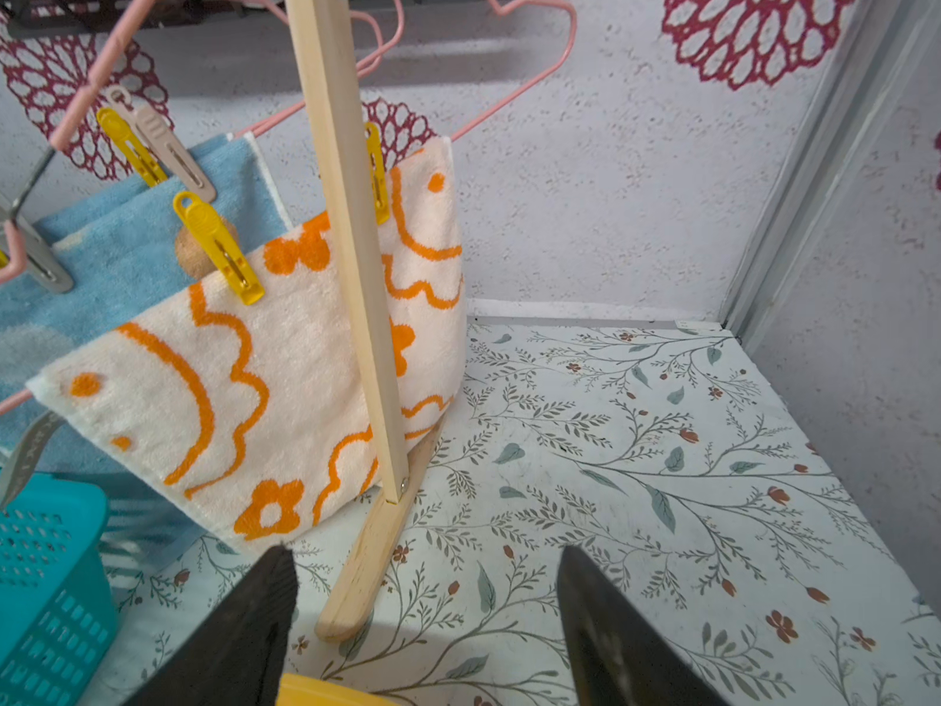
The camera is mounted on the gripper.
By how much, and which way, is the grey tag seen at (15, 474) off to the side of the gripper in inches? 7.2 inches to the left
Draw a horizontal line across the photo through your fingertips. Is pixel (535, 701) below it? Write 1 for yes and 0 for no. 1
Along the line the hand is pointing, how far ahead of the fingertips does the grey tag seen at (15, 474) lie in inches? around 2.7 inches
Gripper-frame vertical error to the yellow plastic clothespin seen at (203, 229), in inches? 2.0 inches up
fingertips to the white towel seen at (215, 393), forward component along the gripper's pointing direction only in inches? around 4.6 inches
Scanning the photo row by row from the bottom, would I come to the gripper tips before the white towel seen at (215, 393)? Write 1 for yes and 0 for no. 1
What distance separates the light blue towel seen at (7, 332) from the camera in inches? around 9.2 inches
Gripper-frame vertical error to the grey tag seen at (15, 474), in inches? 1.5 inches down
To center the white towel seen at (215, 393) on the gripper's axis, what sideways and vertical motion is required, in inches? 4.5 inches to the left, 1.2 inches down
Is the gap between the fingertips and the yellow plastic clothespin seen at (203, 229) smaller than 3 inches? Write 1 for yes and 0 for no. 0
